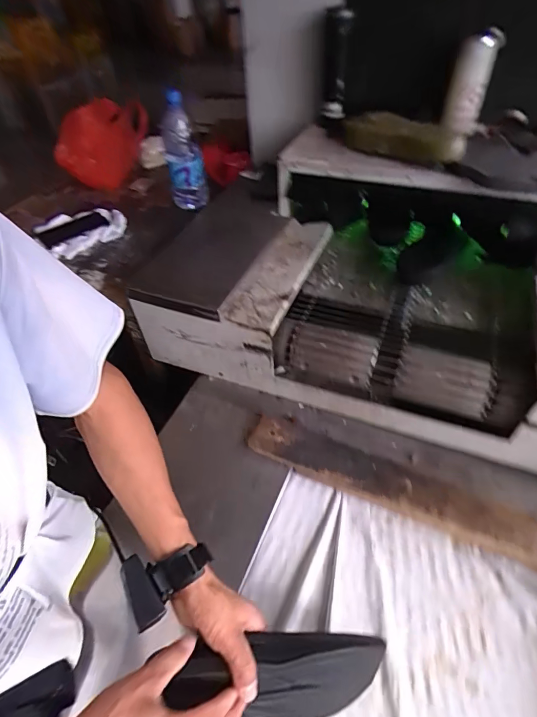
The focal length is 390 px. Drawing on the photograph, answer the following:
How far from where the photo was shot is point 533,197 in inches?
25.51

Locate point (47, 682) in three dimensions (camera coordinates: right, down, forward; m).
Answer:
(-0.184, 0.269, 0.328)

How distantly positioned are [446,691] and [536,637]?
15.0 centimetres

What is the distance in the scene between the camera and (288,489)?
2.238 feet

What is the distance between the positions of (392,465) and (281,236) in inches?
19.32

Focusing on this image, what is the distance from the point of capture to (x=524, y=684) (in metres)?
0.51

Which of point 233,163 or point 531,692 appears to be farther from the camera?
point 233,163

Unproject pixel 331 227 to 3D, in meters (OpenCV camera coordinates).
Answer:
(0.140, -0.289, 0.876)

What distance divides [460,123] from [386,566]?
79.3 cm

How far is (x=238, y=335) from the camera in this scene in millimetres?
694

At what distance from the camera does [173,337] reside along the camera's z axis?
0.77 m

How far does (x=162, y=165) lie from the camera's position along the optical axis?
109.2 cm

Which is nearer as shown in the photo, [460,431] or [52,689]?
[52,689]

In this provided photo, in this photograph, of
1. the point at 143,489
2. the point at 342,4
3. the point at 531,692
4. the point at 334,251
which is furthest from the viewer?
the point at 334,251

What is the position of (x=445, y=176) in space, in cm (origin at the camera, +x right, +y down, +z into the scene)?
(30.8, -31.6, 68.6)

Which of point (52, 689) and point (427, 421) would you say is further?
point (427, 421)

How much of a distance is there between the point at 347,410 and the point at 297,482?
0.537 feet

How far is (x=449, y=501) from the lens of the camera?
0.64 meters

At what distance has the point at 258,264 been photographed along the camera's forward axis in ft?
2.53

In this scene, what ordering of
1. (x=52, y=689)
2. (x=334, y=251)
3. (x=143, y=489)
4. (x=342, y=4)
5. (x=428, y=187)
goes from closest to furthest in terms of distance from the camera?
(x=52, y=689) → (x=143, y=489) → (x=342, y=4) → (x=428, y=187) → (x=334, y=251)

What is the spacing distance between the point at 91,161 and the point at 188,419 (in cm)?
69.3

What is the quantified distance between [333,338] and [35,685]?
57.0cm

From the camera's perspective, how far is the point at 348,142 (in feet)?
2.47
